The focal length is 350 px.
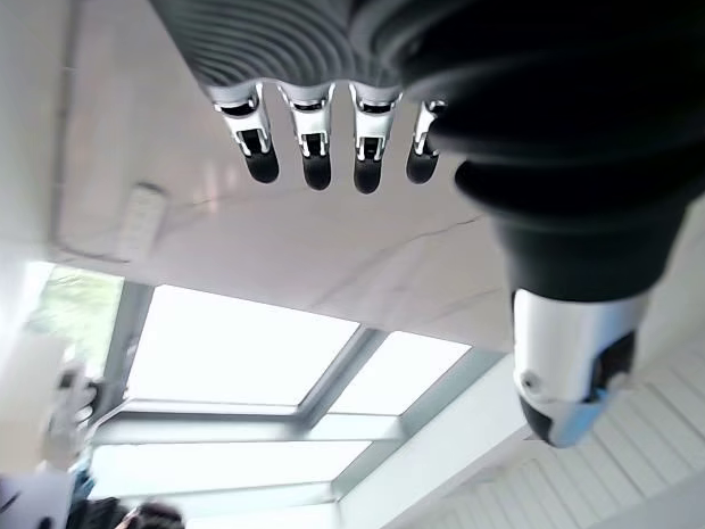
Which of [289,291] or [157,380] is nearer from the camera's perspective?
[289,291]

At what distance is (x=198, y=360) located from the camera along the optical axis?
6.209 feet

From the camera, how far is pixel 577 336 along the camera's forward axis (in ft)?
0.291

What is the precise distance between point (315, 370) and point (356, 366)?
0.282m

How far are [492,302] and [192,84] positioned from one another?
1.233m

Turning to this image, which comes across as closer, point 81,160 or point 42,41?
point 42,41

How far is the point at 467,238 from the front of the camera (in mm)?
1156

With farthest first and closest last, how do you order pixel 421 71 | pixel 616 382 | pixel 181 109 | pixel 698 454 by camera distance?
pixel 698 454
pixel 181 109
pixel 616 382
pixel 421 71

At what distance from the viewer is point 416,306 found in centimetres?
131.5

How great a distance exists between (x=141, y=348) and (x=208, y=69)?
1.996 meters

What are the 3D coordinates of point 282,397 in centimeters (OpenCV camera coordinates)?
(-47.5, 90.4, 234.7)

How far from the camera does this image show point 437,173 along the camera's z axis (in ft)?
3.183

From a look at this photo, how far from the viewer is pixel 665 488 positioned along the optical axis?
180.9 cm

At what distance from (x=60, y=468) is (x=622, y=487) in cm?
272.0

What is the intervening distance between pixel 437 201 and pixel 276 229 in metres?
0.463

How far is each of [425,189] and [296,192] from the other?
360 millimetres

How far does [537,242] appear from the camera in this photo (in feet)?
0.272

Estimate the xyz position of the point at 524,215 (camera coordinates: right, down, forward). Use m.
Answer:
(0.040, -0.011, 0.081)

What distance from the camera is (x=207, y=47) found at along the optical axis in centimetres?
5.9

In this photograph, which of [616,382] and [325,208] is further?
[325,208]

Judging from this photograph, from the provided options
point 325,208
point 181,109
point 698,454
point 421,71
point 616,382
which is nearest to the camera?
point 421,71

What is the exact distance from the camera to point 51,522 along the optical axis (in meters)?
0.849

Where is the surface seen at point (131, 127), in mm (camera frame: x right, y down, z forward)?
(-436, -268, 729)
